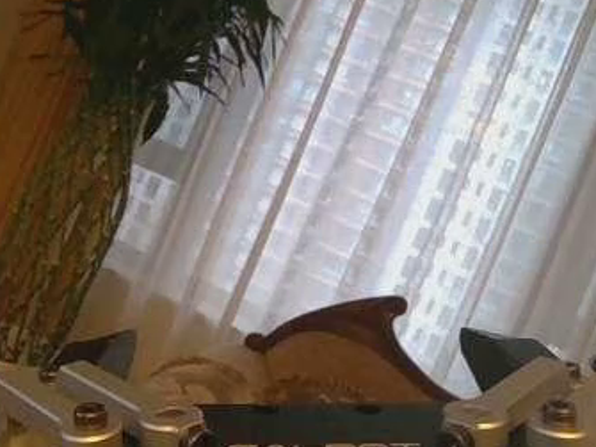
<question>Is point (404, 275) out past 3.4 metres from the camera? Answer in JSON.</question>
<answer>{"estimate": false}</answer>
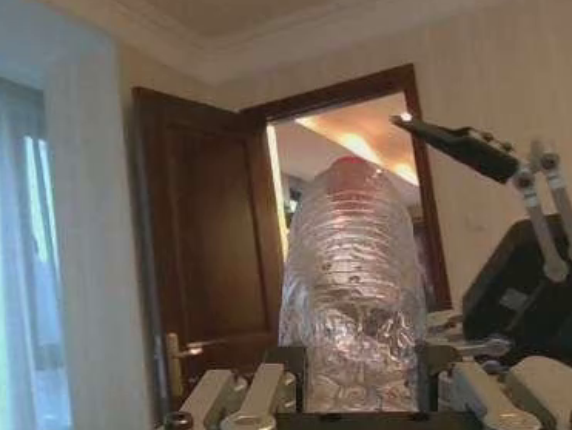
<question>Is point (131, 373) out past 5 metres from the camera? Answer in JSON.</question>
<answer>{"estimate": false}</answer>
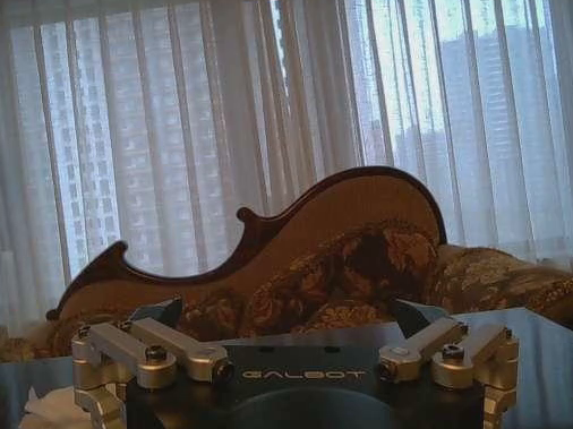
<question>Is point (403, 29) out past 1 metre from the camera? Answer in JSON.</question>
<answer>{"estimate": true}</answer>
